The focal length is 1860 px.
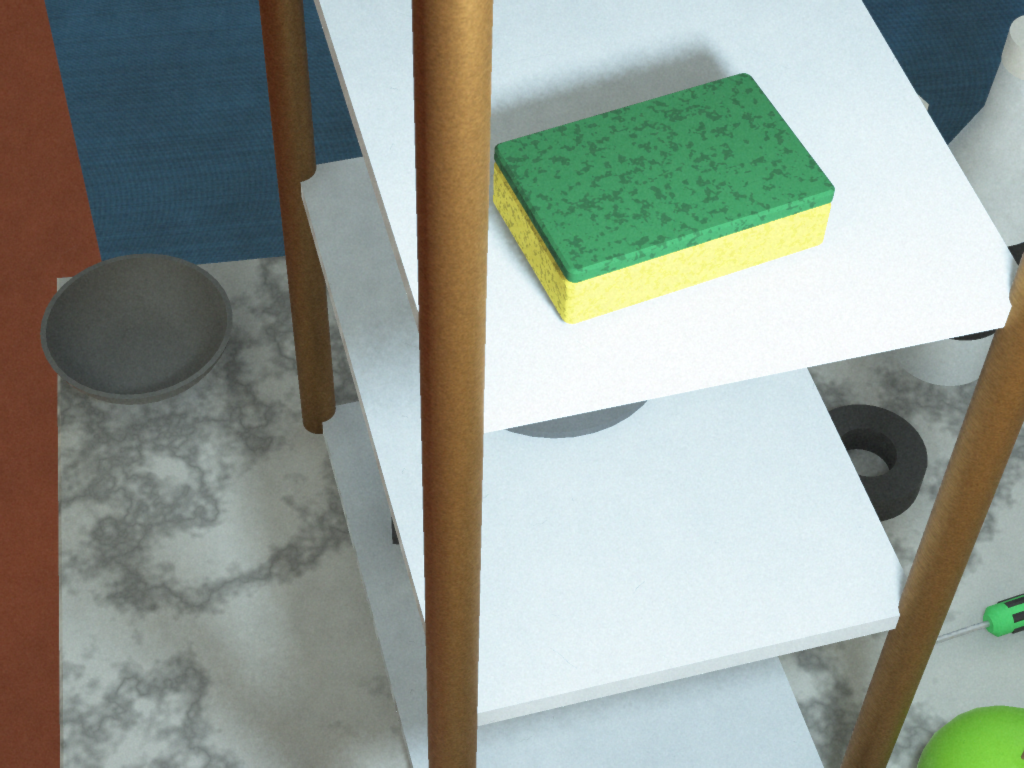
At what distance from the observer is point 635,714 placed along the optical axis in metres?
0.900

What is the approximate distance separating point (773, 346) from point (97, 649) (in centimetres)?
48.1

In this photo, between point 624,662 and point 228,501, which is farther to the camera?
point 228,501

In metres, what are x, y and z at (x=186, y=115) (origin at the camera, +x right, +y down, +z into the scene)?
(-0.238, -0.196, 1.360)

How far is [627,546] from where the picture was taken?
2.428 feet

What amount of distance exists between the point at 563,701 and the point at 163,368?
413 mm

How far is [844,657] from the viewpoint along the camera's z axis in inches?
36.77

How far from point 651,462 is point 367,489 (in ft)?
0.826

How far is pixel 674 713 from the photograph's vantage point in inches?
35.46

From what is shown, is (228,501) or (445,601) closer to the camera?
(445,601)

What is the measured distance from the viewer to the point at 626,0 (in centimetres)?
66.5

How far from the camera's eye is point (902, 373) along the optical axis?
3.442 ft

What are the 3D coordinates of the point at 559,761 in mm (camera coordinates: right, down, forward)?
(23, 179, 883)

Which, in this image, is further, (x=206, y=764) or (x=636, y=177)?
(x=206, y=764)

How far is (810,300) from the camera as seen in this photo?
1.898ft

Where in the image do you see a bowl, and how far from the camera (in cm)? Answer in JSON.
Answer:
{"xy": [136, 328], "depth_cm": 105.0}

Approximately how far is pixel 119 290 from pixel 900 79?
0.547 metres

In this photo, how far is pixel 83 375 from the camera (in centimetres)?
102.2
